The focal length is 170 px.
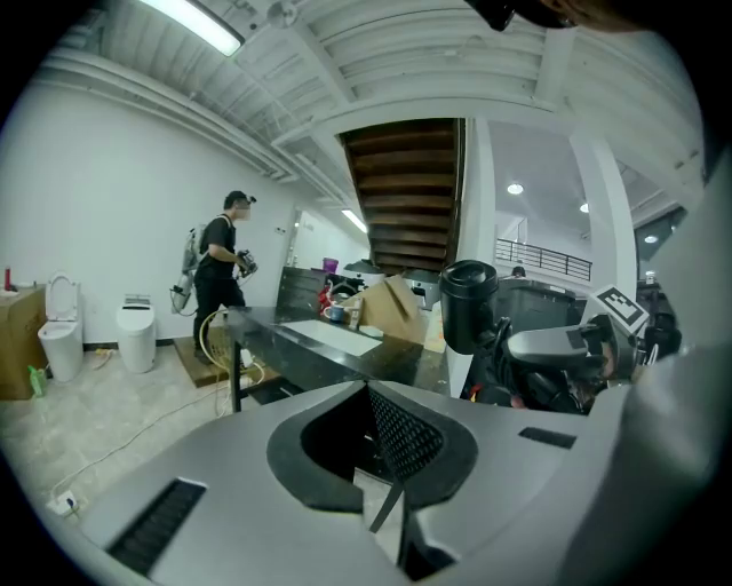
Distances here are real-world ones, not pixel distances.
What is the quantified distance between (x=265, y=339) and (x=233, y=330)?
0.295 metres

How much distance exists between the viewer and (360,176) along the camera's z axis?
2.070 metres

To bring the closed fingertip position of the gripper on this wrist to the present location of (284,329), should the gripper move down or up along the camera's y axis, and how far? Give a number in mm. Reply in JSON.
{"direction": "down", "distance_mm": 88}

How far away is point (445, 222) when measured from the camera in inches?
83.17

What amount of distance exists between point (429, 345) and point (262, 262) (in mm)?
2800

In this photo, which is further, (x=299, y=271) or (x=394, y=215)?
(x=394, y=215)

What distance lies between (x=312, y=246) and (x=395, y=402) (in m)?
3.716

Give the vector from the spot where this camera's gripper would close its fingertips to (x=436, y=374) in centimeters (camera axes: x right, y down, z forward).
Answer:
(21.6, 20.1, 38.2)

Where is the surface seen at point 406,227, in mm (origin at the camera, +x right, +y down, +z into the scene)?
(626, -1016, 2480)

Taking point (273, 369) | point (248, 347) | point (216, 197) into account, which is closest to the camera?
point (273, 369)

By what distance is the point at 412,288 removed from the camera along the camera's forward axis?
6.054 ft

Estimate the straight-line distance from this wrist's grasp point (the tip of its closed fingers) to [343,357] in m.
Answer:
0.426

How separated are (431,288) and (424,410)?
1.894 metres

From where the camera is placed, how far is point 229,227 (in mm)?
1135

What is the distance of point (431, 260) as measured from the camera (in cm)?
280.8

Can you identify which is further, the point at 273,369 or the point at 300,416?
the point at 273,369

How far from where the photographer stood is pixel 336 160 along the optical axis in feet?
6.451

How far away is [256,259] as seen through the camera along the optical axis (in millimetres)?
2479

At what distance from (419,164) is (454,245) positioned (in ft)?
4.472

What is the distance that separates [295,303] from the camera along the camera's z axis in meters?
1.391

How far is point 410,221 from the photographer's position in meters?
2.305

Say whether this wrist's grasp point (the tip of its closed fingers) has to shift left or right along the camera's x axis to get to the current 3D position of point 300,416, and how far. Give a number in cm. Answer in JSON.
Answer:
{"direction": "left", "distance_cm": 3.8}

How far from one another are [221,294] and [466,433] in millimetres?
1776

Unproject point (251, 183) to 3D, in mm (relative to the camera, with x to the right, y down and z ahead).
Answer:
(-1706, -1653, 2043)

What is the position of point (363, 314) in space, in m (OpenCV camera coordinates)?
(-0.012, 0.116, 0.984)

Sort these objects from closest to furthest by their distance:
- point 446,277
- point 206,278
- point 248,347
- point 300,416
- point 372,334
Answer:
point 300,416, point 446,277, point 248,347, point 372,334, point 206,278
